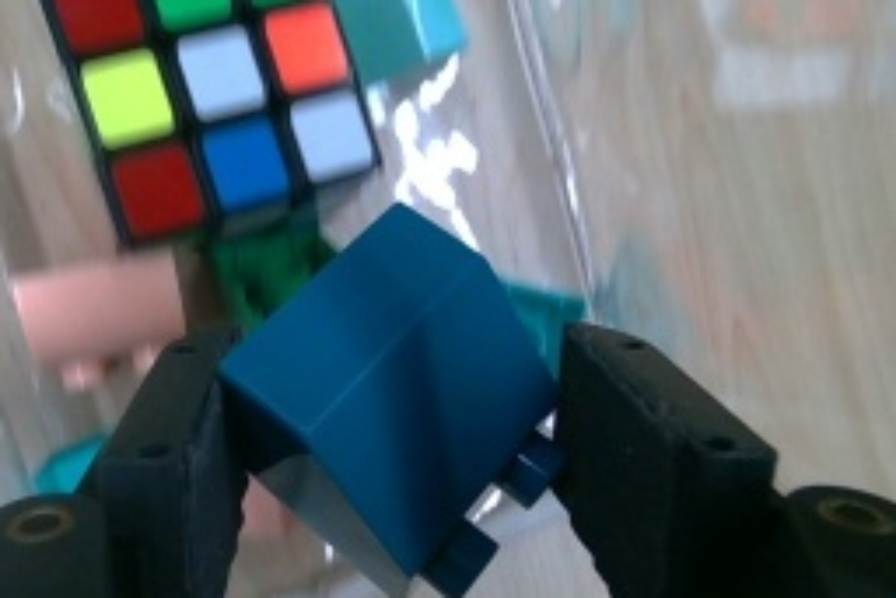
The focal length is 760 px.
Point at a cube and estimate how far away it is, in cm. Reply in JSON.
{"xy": [386, 382], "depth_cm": 8.3}
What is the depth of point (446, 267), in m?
0.09
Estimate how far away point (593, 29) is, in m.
0.24
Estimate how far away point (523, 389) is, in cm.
9.2
